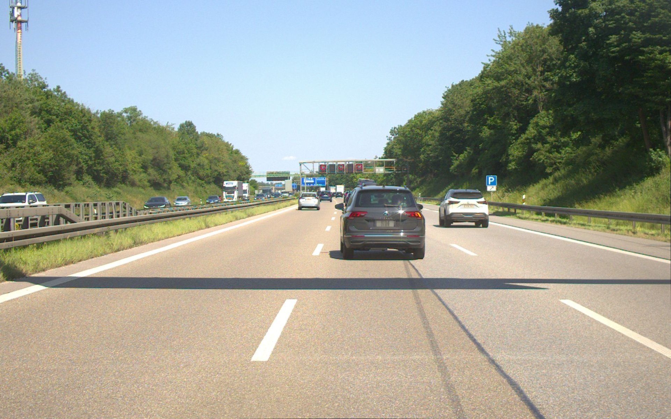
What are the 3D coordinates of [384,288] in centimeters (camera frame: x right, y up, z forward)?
(81, -128, 1868)

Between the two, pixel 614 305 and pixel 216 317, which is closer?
pixel 216 317

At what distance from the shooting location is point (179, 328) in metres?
13.2

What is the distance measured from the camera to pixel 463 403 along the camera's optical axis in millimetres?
8570

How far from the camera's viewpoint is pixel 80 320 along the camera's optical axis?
13.9 meters

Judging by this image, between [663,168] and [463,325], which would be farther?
[663,168]

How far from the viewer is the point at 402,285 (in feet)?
62.8

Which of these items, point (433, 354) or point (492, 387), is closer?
point (492, 387)

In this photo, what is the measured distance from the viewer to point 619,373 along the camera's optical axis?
396 inches

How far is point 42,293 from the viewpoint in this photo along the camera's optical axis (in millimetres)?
17312

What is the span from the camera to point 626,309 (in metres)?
15.4

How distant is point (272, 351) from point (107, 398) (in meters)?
2.86

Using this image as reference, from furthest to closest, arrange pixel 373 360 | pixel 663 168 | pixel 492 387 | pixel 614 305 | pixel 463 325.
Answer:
pixel 663 168, pixel 614 305, pixel 463 325, pixel 373 360, pixel 492 387

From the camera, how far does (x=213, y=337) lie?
12.5 m

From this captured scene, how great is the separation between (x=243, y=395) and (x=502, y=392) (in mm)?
1974

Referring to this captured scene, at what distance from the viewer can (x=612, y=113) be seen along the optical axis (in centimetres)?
6837

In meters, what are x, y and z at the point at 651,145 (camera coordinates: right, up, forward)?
(19.66, 3.69, 73.97)

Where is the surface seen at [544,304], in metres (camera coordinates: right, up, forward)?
(2.84, -1.32, 16.09)

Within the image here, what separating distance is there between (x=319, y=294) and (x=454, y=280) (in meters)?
3.57

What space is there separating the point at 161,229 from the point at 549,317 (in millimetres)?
22214

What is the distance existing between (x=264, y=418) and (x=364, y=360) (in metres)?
2.79

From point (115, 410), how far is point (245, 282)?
11.4 meters

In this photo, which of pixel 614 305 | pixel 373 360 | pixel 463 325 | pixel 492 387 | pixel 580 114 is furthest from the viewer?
pixel 580 114
